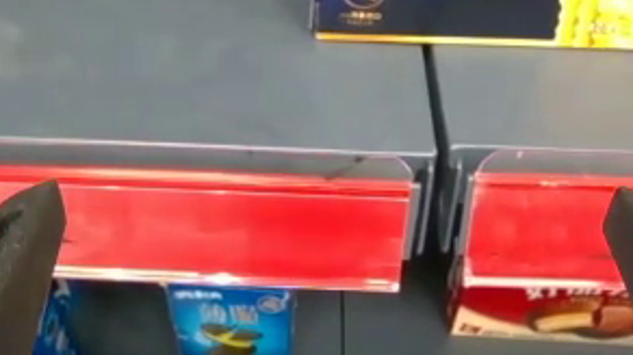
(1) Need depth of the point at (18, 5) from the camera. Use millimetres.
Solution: 283 mm
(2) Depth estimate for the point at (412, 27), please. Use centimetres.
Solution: 27 cm
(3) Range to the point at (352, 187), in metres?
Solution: 0.23 m
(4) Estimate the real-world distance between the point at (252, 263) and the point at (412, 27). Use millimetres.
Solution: 108 mm
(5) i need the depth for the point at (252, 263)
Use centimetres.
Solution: 24 cm
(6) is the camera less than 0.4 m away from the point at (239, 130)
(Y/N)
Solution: Y
